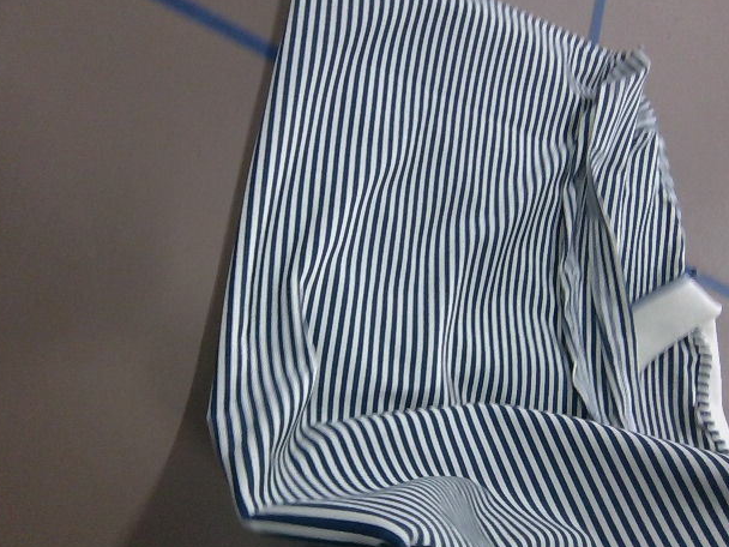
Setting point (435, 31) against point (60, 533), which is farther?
point (435, 31)

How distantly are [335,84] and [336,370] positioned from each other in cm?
16.7

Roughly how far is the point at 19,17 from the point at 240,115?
116 millimetres

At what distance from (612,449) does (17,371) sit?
300mm

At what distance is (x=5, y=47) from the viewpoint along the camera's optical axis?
0.911 feet

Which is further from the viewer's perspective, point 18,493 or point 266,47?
point 266,47

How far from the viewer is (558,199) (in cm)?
37.4

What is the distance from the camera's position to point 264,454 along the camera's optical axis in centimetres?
25.3

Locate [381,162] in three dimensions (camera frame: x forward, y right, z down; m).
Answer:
(0.331, 0.010, -0.066)

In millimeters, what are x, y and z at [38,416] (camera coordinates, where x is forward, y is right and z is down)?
(244, -143, 63)

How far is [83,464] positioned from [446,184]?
0.802 feet

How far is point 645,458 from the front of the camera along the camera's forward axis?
30.4 centimetres

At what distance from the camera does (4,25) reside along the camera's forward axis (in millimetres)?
279

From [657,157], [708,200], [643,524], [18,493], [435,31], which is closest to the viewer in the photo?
[18,493]

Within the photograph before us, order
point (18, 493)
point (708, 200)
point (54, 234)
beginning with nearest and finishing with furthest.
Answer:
point (18, 493) → point (54, 234) → point (708, 200)

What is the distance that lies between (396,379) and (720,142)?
382 mm

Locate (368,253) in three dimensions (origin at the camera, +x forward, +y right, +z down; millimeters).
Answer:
(315, 2, -11)

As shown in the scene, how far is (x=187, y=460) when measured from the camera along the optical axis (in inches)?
10.19

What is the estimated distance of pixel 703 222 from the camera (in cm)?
44.8

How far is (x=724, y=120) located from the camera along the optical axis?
0.485 metres

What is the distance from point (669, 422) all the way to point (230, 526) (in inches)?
11.09

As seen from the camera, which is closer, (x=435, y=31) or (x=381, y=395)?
(x=381, y=395)

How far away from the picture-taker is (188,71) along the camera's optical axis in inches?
11.93
